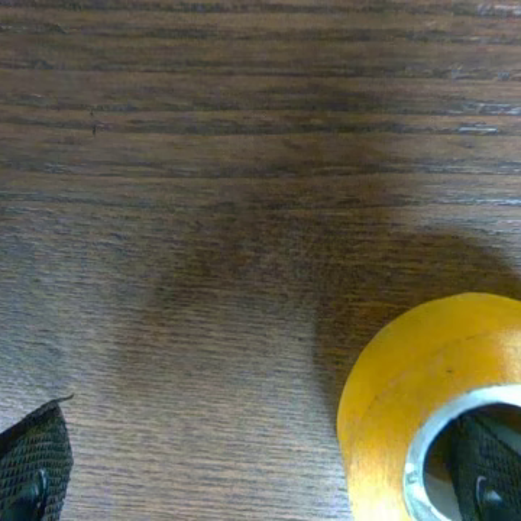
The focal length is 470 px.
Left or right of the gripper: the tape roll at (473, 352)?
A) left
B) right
B) right

